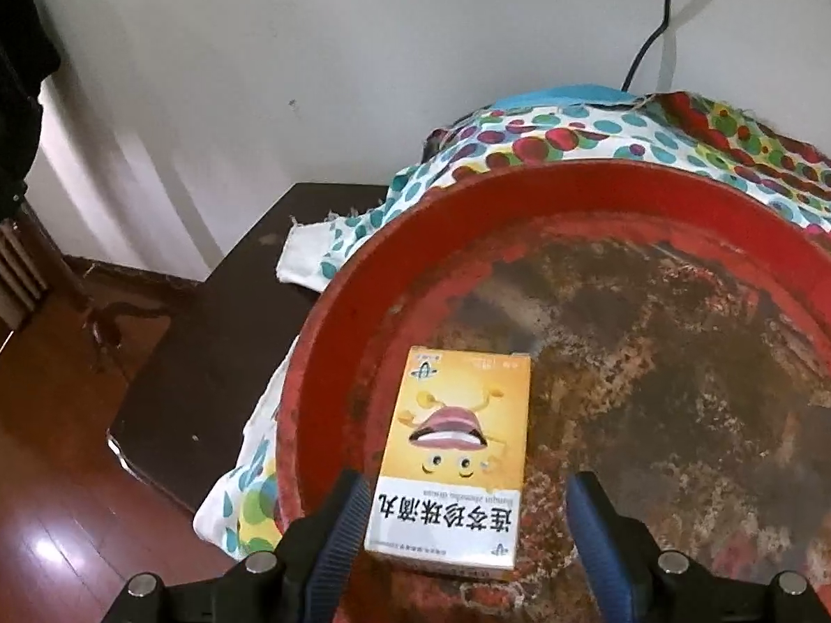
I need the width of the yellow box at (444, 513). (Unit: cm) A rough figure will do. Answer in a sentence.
My estimate is 5 cm.

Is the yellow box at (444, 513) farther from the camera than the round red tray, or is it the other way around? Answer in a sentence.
I think the round red tray.

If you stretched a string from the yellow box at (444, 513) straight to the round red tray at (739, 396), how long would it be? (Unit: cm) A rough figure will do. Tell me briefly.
Looks like 15 cm.

